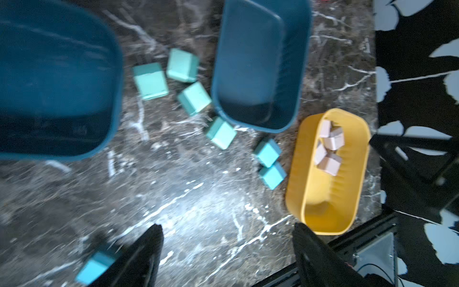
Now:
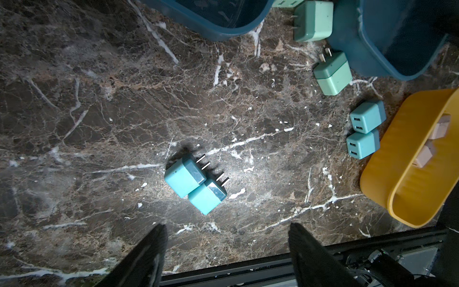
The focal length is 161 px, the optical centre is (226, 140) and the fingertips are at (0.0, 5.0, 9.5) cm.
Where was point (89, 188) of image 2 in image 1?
out of view
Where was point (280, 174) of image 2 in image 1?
[203, 225]
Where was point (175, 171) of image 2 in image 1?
[85, 266]
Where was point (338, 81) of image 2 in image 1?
[222, 138]
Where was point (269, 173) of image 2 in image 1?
[192, 229]
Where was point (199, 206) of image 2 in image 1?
out of view
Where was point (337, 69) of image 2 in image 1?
[217, 131]
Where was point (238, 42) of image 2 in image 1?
[124, 135]
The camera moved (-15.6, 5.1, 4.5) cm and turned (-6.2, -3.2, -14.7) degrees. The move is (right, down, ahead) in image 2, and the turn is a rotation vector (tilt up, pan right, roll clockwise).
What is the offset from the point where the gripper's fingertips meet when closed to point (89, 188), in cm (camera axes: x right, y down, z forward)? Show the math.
Match in image 1: out of view, so can't triangulate
Estimated depth ≈ 21.3 cm
Right of the camera ≈ -18.2 cm
Down from the camera ≈ 6.0 cm
Offset = (right, down, depth) − fingertips = (-18.2, 6.0, 21.3) − (0.0, 5.0, 9.5) = (-18.2, 1.0, 11.8) cm
Would the fingertips close on that exact spot? no
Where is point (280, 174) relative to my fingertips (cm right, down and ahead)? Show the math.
Match in image 1: (203, 225)
Lens distortion: small
Corrected for the turn = (203, 225) rotated by (6.2, 3.2, 14.7) degrees = (195, 196)
Parallax in x = 195 − 280 = -85 px
Pixels from centre = 195 − 226 = -31 px
Depth = (focal length × move right − pixels from centre × move ahead) / parallax = (161 × (-15.6) − (-31) × 4.5) / (-85) = (-2511.6 − (-139.5)) / (-85) = -2372.1 / (-85) = 27.9 cm
Right of the camera ≈ 9.3 cm
Down from the camera ≈ 5.5 cm
Offset = (right, down, depth) − fingertips = (9.3, 5.5, 27.9) − (0.0, 5.0, 9.5) = (9.3, 0.5, 18.4) cm
Would the fingertips close on that exact spot? no
